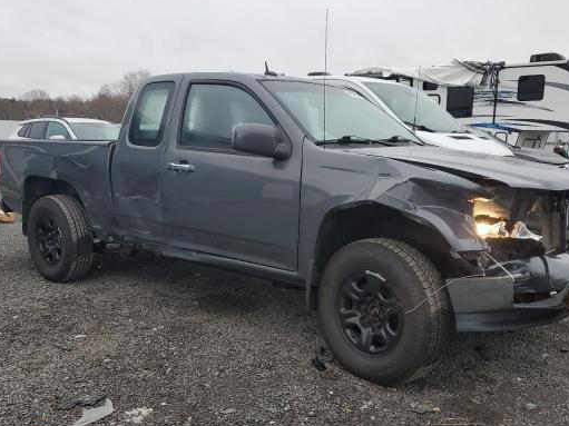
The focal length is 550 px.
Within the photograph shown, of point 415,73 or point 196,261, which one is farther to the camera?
point 415,73

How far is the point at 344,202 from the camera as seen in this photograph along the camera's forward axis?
324 centimetres

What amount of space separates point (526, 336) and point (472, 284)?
4.94 ft

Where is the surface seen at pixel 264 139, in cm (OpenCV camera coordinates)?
(-12, -46, 345)

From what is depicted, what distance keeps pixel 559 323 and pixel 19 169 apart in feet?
17.0

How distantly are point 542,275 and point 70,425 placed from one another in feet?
8.30

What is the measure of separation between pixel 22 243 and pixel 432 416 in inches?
252

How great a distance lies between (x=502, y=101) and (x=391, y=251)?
42.3ft

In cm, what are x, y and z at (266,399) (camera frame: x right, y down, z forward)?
(-10, 103, 304)

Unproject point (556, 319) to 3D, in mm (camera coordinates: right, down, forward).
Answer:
(1502, 591, 3016)

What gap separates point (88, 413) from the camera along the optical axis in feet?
9.52

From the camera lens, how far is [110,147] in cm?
479

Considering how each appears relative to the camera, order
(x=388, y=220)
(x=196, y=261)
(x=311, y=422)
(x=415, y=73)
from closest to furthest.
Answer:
(x=311, y=422), (x=388, y=220), (x=196, y=261), (x=415, y=73)

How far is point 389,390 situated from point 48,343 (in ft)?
7.62

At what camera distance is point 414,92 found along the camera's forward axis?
8932 millimetres

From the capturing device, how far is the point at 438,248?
3.00 m

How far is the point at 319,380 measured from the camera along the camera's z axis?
3245 mm

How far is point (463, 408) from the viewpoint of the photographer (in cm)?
294

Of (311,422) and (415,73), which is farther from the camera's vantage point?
(415,73)

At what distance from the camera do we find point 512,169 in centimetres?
307

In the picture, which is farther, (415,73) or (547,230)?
(415,73)

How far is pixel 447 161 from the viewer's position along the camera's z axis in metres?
3.10

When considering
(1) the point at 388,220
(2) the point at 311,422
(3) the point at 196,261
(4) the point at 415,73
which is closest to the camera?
(2) the point at 311,422
